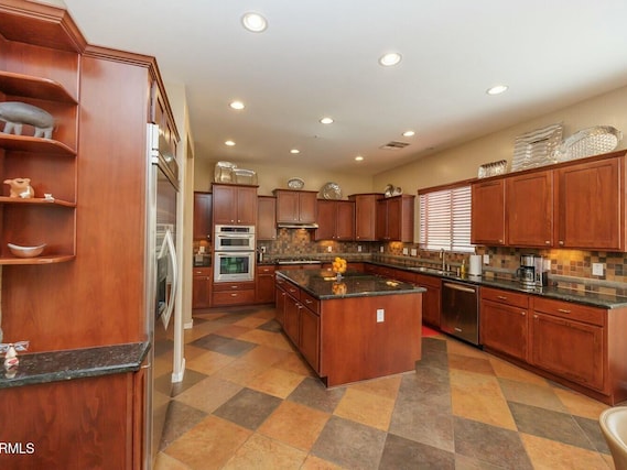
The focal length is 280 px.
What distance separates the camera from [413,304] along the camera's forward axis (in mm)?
2999

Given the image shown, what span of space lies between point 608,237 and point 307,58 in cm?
317

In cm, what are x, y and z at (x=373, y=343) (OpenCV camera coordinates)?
(59, 110, 281)

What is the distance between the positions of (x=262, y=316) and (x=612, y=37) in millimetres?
5048

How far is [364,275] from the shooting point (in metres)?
3.83

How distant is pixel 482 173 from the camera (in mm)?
4055

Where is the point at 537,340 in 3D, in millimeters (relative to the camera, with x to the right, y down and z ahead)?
(2318, 1100, 2958)

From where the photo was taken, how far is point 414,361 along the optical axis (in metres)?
3.03

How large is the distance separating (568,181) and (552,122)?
92cm

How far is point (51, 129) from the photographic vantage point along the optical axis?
4.32 feet

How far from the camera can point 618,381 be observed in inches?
98.7

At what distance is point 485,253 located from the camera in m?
4.22

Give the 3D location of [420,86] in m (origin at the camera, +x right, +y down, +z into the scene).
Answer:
(1.06, -1.48, 2.81)

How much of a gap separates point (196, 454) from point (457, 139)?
4908 millimetres

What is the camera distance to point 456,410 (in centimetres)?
236

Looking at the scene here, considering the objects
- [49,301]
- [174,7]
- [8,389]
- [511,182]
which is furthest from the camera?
[511,182]

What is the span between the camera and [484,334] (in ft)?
11.5

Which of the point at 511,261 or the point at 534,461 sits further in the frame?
the point at 511,261

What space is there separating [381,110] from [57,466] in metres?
3.87

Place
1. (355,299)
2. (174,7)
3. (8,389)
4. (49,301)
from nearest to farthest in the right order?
(8,389), (49,301), (174,7), (355,299)

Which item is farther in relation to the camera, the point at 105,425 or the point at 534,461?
the point at 534,461

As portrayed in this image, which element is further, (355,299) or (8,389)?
(355,299)

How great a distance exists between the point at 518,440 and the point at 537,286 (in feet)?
6.23
